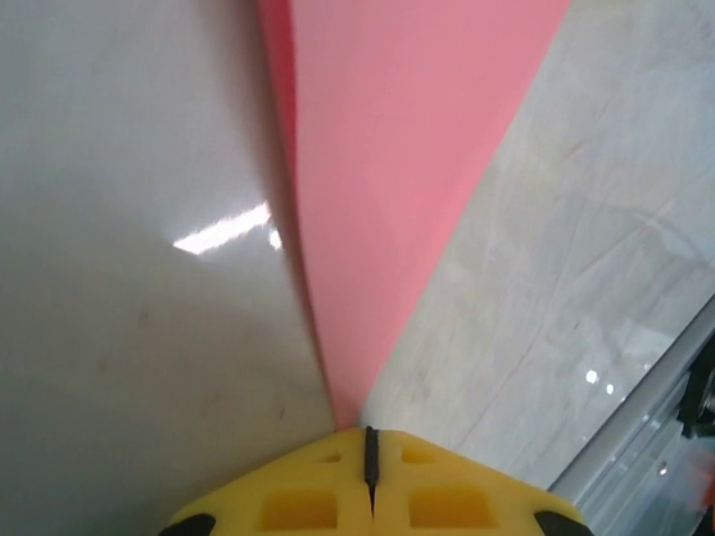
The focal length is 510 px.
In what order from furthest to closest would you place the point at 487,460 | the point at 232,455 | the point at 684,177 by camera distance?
the point at 684,177, the point at 487,460, the point at 232,455

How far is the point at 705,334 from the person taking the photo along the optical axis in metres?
0.278

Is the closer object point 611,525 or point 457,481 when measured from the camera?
point 457,481

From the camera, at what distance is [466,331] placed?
4.12 inches

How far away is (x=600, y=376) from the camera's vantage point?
0.584ft

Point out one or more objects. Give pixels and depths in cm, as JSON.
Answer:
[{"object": "rail", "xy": [668, 372], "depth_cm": 25.4}]

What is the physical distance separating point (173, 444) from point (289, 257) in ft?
0.094

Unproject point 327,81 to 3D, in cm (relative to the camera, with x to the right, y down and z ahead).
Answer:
(-0.4, -2.3, 6.2)

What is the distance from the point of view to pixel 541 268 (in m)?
0.118

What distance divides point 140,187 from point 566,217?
0.097 meters

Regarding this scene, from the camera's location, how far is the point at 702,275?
22.8cm

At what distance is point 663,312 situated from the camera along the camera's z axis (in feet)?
0.669

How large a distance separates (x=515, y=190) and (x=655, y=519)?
0.439m

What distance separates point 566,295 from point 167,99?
114 millimetres

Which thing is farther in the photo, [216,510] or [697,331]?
[697,331]

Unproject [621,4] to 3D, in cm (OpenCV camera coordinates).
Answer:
(5.4, -5.4, 10.1)

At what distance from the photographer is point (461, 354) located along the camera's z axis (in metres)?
0.107

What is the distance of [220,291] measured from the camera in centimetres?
6.2
